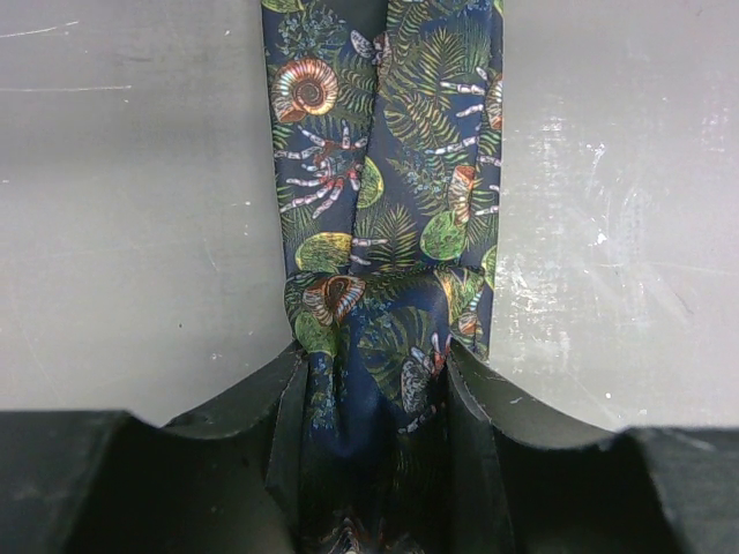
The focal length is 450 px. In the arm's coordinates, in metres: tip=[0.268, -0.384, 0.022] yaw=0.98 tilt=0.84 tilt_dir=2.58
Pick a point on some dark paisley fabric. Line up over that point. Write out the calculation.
Dark paisley fabric: pixel (388, 118)
Going straight down, the gripper lands at: (378, 335)
Gap right in the image ≈ 0.004 m
Gap up in the image ≈ 0.069 m
Image right, in the arm's axes = (cos(yaw), sin(yaw)) = (cos(0.98), sin(0.98)) = (0.557, 0.830)
Image up, in the arm's axes = (-sin(yaw), cos(yaw)) = (-0.830, 0.557)
Move = gap right * image right + gap up * image up = 0.004 * (0.557, 0.830) + 0.069 * (-0.830, 0.557) = (-0.055, 0.042) m
Target = tip + move = (0.268, -0.384) + (-0.055, 0.042) = (0.213, -0.342) m
Distance to move = sqrt((-0.055)^2 + 0.042^2) = 0.069 m
Lined up to begin with (within 0.02 m)? 0.069 >= 0.02, so no
